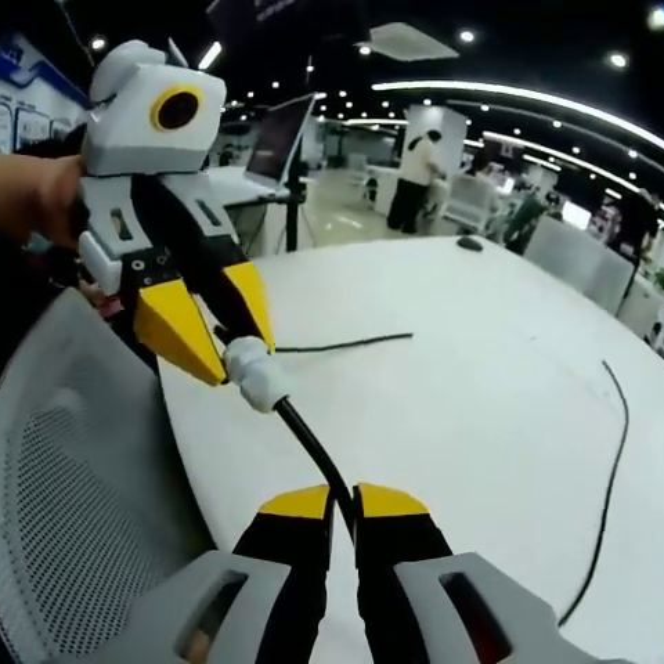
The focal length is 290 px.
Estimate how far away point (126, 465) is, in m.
0.193
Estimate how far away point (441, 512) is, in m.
0.228
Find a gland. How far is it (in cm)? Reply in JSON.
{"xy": [251, 368], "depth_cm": 10.9}
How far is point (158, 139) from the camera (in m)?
0.099
